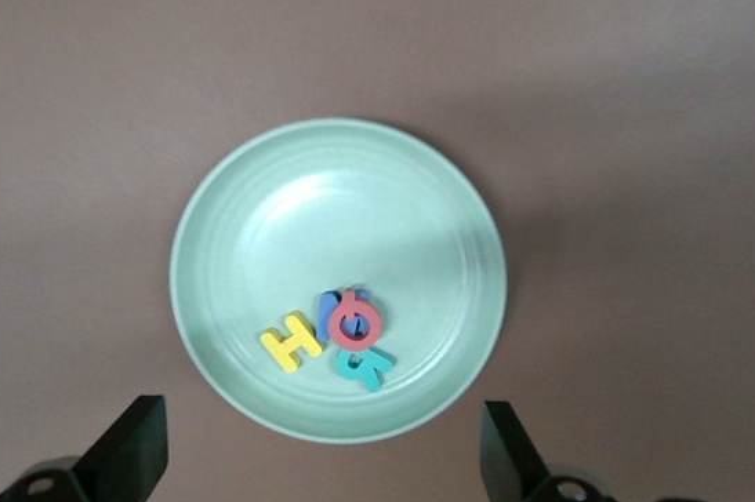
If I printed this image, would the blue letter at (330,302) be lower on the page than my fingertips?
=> no
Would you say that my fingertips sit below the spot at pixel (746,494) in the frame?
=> no
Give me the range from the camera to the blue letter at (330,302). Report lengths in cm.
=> 33.8
